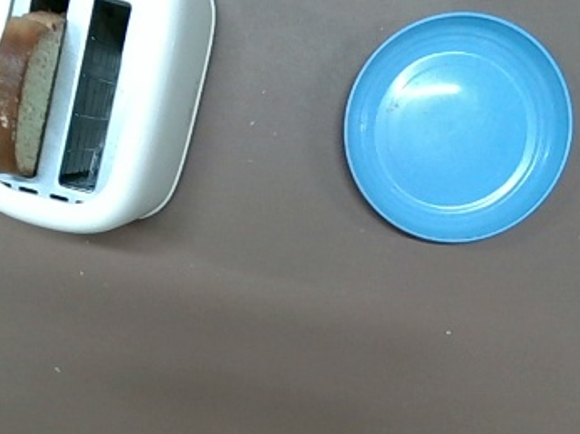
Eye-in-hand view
Q1. Smaller in real life: the blue plate at 457,117 or the slice?
A1. the slice

Q2. Looking at the picture, would you say the slice is left or right of the blue plate at 457,117?
A2. left

Q3. When the slice is moved over to the blue plate at 457,117, does it end up farther from the camera or closer to it?
A3. farther

